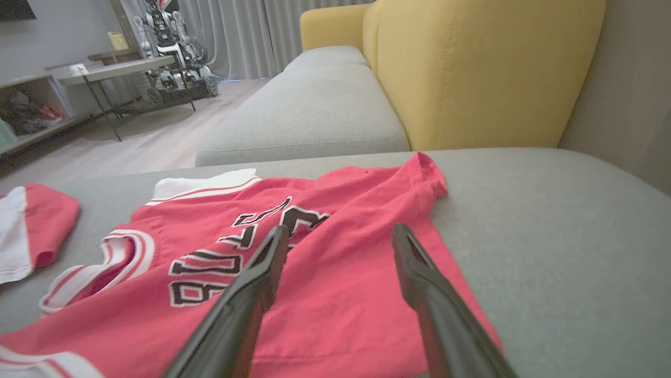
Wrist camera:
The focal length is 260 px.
The spot at <43, 122> — depth?
Answer: 1.826 m
Quick check: how far is the spot at <170, 32> from the spot at <43, 122>?
Answer: 1.208 m
how much further is the spot at <170, 32> than the spot at <284, 79> from the cam
Answer: 1.098 m
What's the camera's distance to the spot at <602, 157>?
Answer: 0.433 m
